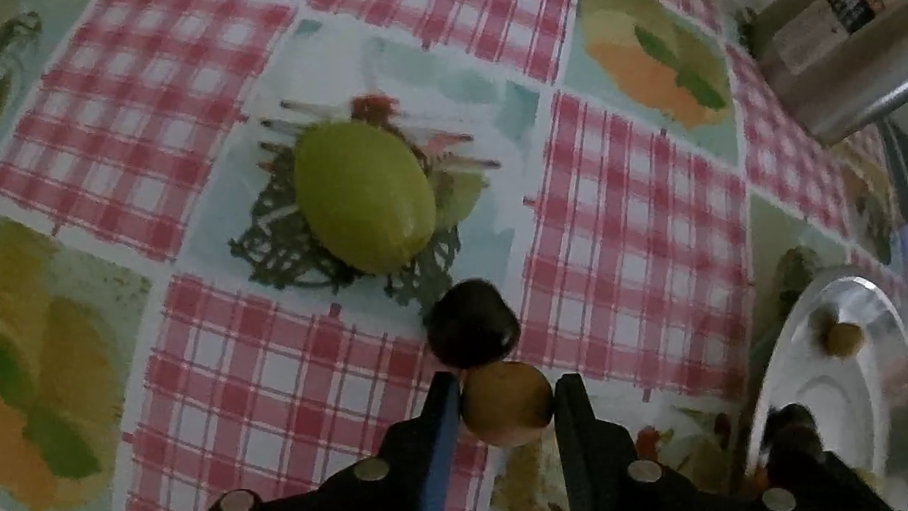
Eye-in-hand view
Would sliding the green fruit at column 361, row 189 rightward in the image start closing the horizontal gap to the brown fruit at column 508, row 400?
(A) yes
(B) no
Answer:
(A) yes
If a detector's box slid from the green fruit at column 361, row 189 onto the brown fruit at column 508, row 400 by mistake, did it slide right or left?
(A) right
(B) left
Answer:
(A) right
